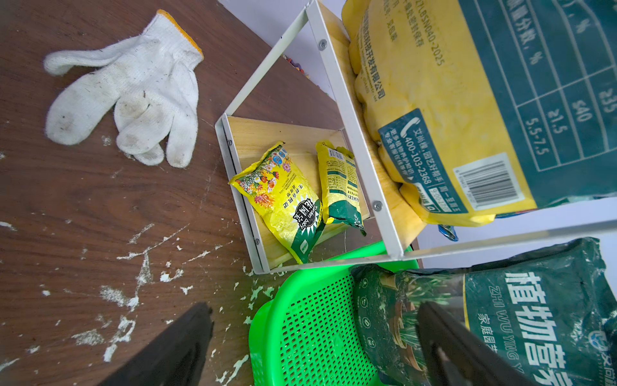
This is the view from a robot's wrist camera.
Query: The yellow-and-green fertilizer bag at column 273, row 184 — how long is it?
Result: 0.137 meters
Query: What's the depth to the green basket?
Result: 0.302 meters
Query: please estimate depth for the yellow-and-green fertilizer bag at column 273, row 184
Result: 0.276 meters
